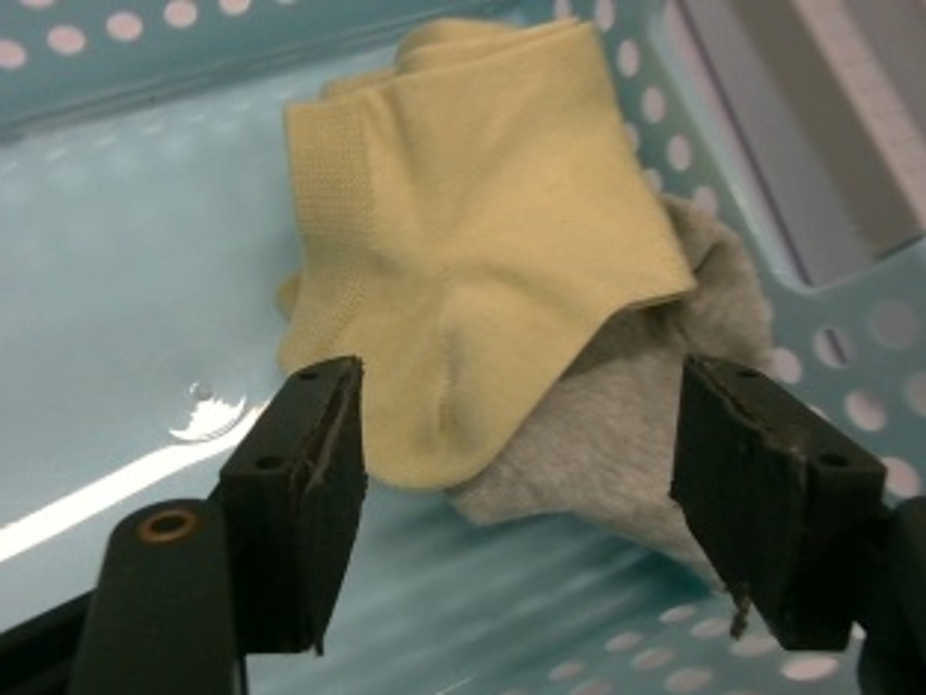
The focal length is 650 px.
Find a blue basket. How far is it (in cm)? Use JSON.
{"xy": [69, 242], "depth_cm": 17.6}
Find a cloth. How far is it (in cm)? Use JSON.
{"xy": [485, 227], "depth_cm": 14.9}
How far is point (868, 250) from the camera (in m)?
0.128
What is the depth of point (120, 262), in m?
0.176
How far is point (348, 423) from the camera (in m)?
0.088
